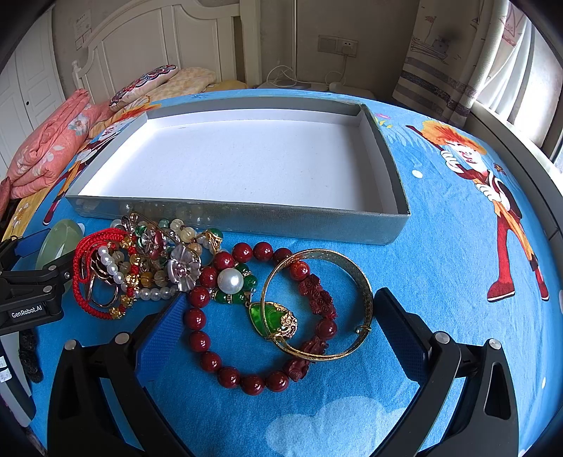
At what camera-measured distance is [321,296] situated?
105mm

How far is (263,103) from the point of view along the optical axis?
21.9 centimetres

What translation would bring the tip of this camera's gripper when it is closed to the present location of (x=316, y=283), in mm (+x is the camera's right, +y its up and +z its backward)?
(16, 10, 20)

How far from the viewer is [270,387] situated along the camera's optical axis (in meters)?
0.081

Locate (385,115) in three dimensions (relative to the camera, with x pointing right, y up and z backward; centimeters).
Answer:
(15.3, 17.6, -26.6)

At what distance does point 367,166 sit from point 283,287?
0.438 feet

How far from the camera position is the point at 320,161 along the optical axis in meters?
0.183

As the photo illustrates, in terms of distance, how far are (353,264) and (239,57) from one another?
3.615ft

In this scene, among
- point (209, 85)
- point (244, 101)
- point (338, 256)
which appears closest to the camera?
point (338, 256)

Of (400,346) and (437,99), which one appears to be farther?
(437,99)

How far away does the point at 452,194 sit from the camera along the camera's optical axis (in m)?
0.166

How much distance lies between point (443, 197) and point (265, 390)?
211mm

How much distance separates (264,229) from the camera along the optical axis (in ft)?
0.430

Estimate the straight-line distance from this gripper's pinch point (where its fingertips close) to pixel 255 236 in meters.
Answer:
0.039

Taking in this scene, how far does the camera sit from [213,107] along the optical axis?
225 millimetres

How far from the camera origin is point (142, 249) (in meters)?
0.113

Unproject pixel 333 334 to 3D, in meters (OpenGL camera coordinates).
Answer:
(0.024, -0.049, -0.095)

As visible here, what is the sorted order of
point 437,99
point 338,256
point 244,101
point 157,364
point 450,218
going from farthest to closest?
point 437,99
point 244,101
point 450,218
point 338,256
point 157,364

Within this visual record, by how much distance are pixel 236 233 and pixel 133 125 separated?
0.232m

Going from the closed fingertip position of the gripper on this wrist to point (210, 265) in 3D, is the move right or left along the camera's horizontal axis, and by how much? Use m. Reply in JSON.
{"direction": "left", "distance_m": 0.041}

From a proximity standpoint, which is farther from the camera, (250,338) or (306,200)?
(306,200)

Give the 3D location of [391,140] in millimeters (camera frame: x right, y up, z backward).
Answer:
(129, 110, -219)

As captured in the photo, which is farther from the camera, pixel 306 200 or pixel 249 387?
pixel 306 200

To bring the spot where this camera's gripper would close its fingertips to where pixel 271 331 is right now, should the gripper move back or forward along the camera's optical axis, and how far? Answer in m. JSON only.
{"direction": "back", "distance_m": 0.029}

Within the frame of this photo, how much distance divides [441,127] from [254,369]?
42.0 centimetres

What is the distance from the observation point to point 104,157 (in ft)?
0.574

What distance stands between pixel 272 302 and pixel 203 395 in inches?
2.52
